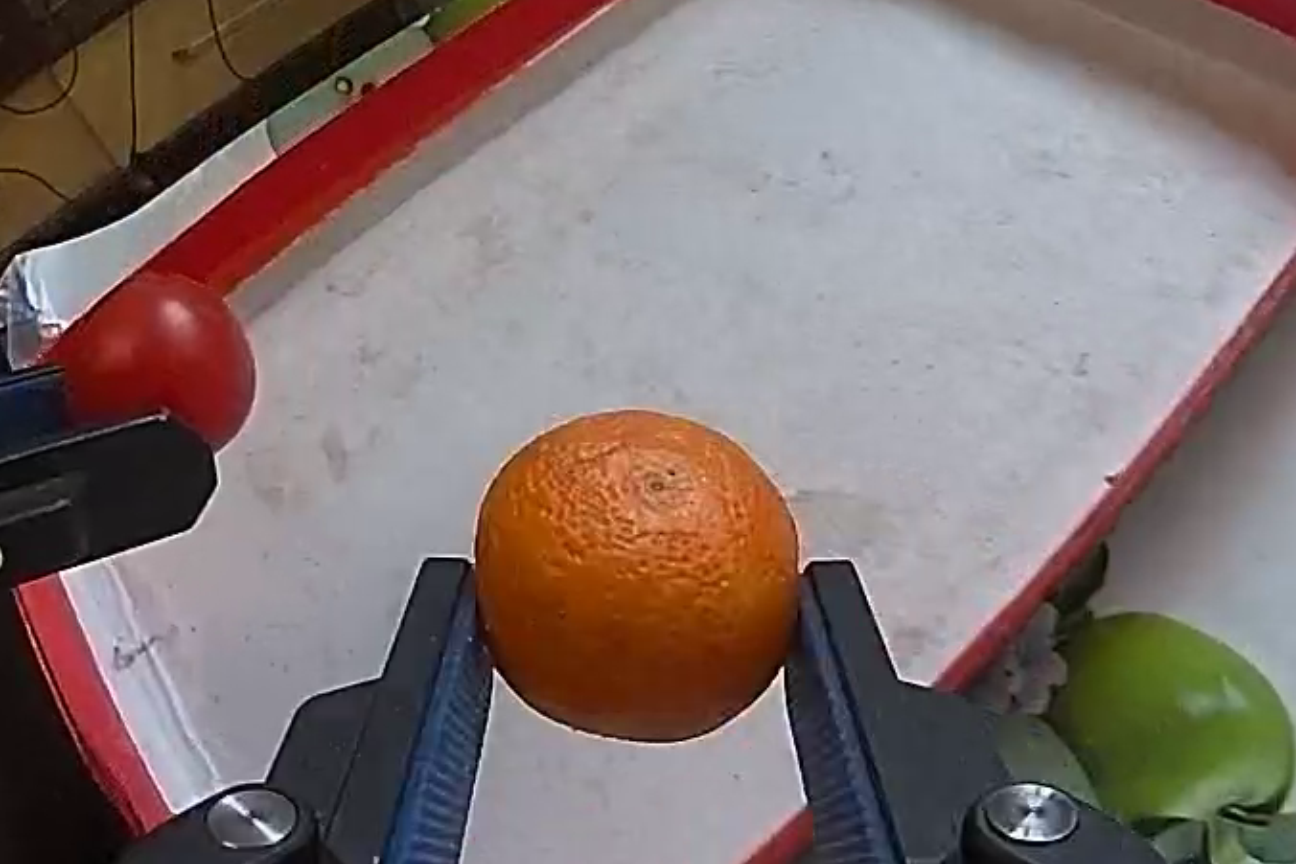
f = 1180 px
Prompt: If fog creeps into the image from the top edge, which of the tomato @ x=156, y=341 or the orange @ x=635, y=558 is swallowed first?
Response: The tomato.

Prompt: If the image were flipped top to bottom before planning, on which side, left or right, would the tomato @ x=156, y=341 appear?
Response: Left.

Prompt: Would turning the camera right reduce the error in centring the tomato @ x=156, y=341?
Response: No.

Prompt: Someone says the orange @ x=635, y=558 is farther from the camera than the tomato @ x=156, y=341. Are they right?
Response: No.

